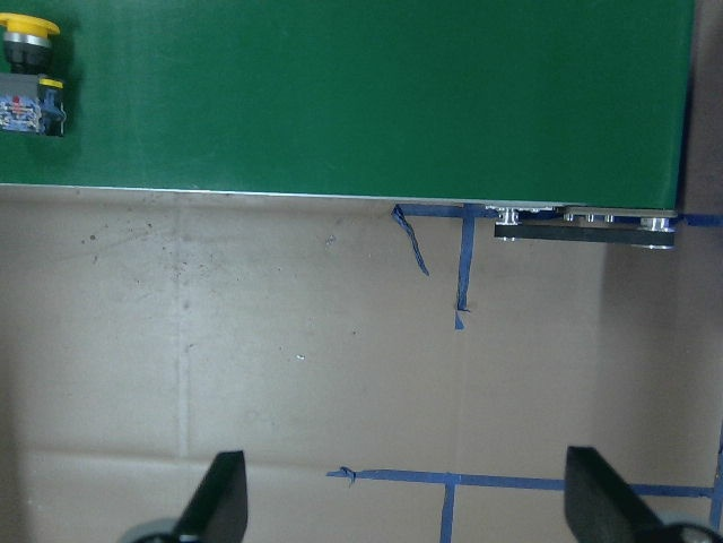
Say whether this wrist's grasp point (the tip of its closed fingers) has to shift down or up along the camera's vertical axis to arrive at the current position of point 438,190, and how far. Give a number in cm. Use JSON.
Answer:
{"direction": "up", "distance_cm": 11.5}

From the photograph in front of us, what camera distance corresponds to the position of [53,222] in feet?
1.527

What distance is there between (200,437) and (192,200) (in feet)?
0.706

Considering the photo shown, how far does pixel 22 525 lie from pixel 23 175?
13.55 inches

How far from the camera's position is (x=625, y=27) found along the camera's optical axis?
35.8 centimetres

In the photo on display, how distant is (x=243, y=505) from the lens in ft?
0.470

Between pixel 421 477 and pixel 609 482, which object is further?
pixel 421 477

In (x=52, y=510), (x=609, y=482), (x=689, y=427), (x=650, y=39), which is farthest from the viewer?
(x=52, y=510)

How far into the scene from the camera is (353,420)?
474 mm

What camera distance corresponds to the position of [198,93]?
0.377 metres

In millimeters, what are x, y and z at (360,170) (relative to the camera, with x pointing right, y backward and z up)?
(-2, -376, 72)

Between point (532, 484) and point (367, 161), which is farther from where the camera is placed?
point (532, 484)

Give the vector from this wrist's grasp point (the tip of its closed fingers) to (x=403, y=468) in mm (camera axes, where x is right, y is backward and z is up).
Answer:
(25, -317, -121)

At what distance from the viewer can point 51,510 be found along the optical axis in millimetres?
499

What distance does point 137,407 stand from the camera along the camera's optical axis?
0.482 metres

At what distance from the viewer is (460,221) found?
0.448 meters

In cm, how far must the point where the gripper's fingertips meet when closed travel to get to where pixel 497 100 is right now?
28.5

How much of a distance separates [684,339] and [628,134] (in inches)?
7.82

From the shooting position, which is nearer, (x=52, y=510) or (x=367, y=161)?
(x=367, y=161)

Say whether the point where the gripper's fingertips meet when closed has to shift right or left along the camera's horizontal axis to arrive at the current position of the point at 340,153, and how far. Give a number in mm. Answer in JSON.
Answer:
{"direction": "left", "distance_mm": 28}

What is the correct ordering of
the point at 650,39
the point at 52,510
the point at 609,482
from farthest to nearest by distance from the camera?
the point at 52,510 > the point at 650,39 > the point at 609,482

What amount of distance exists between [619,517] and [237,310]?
15.44 inches

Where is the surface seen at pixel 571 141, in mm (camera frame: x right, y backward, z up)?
(145, -367, 90)

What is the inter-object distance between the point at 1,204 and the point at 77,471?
255 millimetres

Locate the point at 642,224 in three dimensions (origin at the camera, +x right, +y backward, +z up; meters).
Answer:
(0.200, -0.377, 0.034)

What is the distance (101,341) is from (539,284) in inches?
15.49

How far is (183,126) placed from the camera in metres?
0.379
